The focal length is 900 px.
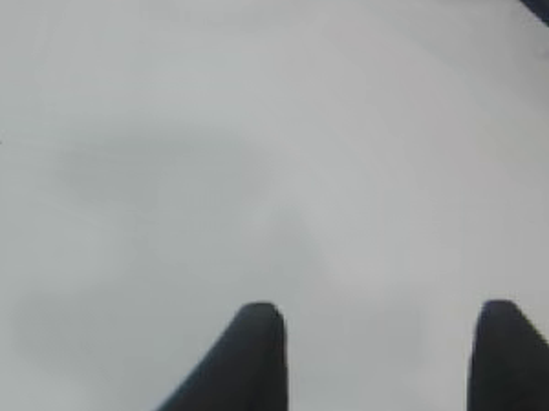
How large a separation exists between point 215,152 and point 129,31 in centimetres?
10.4

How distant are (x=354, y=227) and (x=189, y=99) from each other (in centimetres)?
11.9

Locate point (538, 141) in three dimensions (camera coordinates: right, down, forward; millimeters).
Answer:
(124, -30, 414)

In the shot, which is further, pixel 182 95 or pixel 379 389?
pixel 182 95

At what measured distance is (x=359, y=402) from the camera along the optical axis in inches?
14.34

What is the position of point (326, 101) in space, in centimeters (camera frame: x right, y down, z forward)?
(2.6, -5.2, 44.9)

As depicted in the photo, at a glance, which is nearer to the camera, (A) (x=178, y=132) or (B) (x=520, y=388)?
(B) (x=520, y=388)

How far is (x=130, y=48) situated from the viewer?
0.495 meters

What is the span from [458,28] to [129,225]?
0.194 m

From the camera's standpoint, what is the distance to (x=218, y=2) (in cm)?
50.1

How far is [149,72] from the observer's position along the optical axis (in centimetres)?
48.2

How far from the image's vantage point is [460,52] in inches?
17.73

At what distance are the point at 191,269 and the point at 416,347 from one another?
0.108 metres

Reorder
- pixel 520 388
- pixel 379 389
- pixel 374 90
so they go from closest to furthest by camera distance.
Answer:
pixel 520 388
pixel 379 389
pixel 374 90

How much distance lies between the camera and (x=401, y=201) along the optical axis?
410 millimetres

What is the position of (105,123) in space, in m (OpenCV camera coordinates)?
(-0.086, -0.042, 0.469)

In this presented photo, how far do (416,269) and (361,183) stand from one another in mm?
52

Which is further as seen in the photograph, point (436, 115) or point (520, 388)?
point (436, 115)

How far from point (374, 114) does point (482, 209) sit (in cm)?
7.6

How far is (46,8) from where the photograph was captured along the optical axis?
524 millimetres

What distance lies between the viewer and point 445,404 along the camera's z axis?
1.169 feet

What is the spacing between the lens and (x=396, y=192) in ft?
1.356

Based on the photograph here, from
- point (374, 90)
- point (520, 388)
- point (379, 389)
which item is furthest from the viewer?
point (374, 90)
